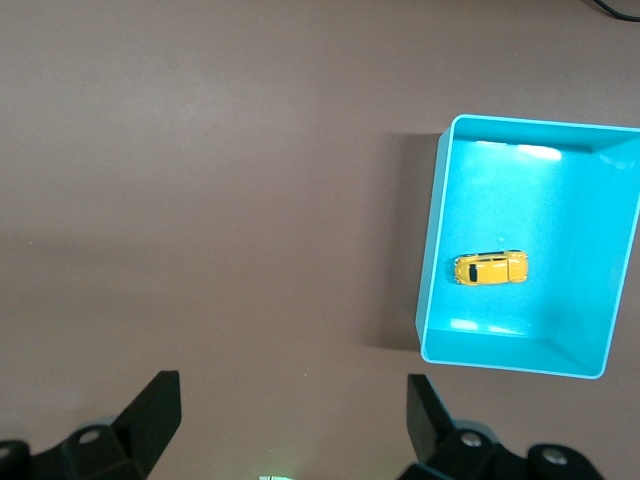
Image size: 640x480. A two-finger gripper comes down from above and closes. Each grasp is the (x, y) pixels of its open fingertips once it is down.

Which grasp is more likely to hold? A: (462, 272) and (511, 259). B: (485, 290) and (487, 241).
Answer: B

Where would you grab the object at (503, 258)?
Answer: [[487, 246], [488, 286]]

